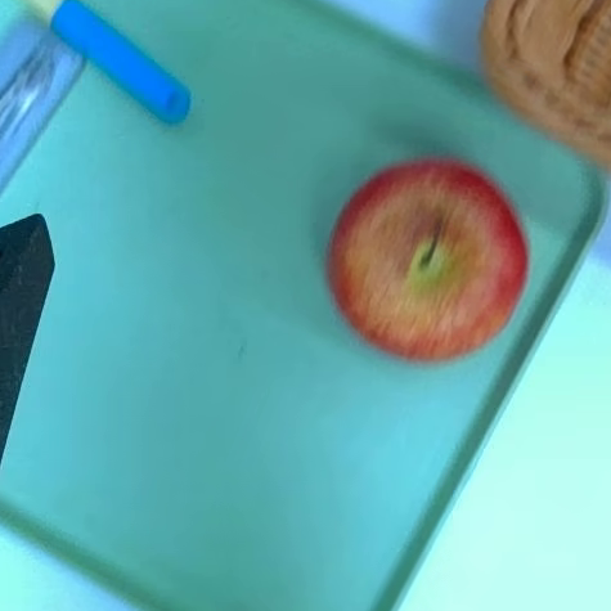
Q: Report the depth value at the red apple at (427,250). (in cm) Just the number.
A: 29.6
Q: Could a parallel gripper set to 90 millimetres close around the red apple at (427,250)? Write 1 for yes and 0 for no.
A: 1
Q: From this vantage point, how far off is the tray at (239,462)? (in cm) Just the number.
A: 35.6
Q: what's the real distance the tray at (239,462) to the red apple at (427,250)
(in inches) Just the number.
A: 5.0
